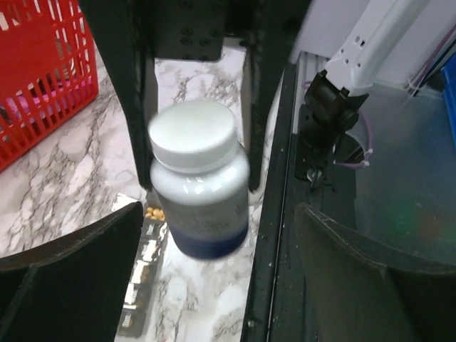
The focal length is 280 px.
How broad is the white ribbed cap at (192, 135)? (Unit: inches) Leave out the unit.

1.4

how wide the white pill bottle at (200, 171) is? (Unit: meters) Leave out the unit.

0.043

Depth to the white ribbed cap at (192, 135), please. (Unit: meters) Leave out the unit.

0.116

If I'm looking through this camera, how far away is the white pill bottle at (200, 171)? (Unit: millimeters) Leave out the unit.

115

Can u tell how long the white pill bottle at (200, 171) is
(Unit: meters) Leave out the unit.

0.082

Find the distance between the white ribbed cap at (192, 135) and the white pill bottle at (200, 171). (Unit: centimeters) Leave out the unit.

1.5

